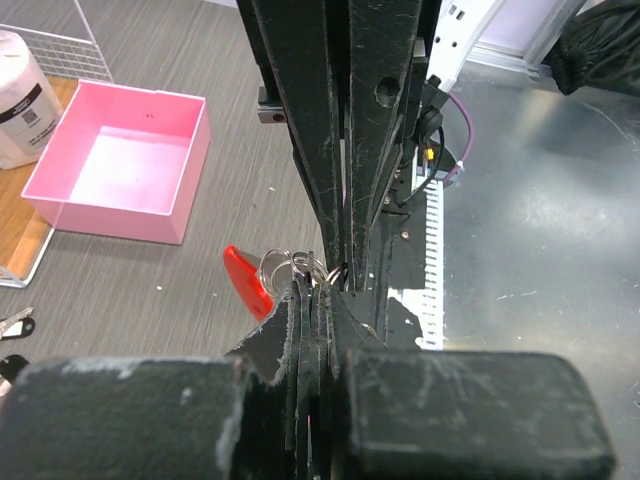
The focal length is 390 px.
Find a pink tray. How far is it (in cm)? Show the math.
Position in the image: (116, 174)
Opposite edges: (106, 234), (127, 87)
Size in the image = √((127 − 106)² + (234 − 87)²) = 148 px
Actual size ≈ 17.8 cm
Depth = focal length × actual size ÷ size in the image = 390 × 17.8 ÷ 148 = 46.9 cm
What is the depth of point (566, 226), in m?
0.553
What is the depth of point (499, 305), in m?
0.484
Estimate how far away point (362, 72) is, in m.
0.126
